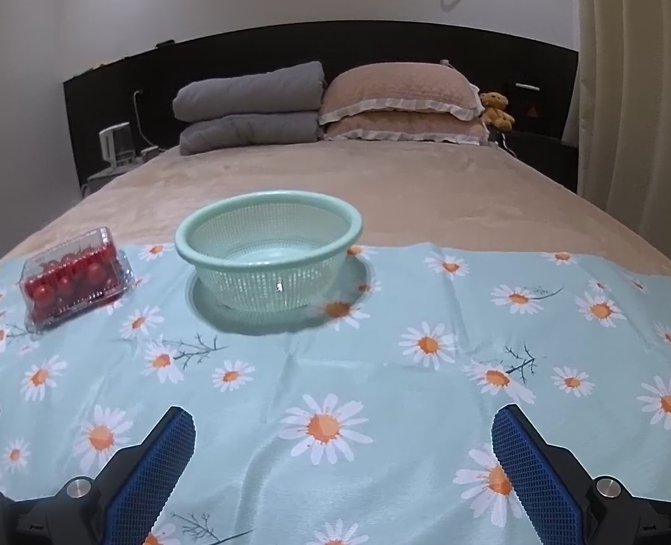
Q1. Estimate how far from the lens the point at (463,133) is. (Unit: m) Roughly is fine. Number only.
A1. 1.4

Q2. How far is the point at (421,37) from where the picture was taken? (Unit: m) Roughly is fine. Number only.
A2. 1.6

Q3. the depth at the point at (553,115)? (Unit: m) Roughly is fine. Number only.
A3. 1.6

